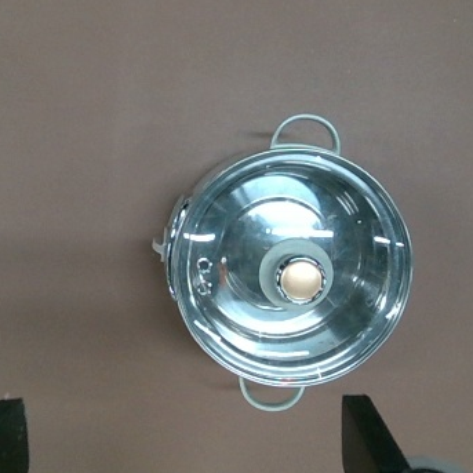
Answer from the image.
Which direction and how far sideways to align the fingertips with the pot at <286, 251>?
right 3.0 inches
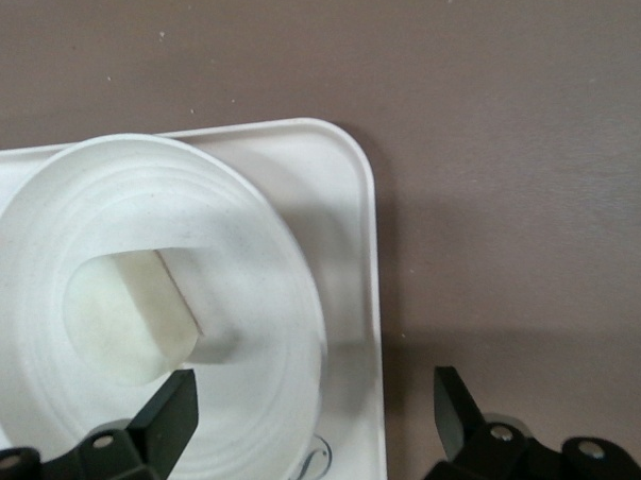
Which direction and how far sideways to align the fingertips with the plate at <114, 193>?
left 4.5 inches
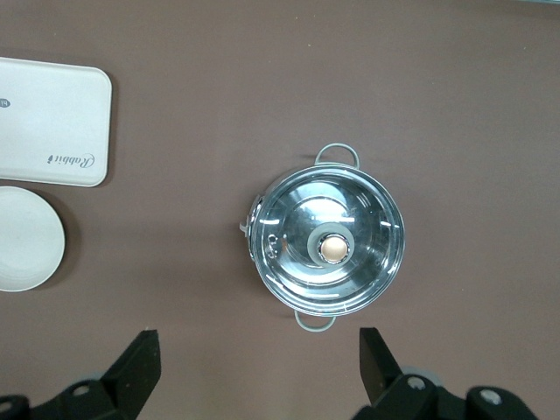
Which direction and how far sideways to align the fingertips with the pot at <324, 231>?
right 3.0 inches
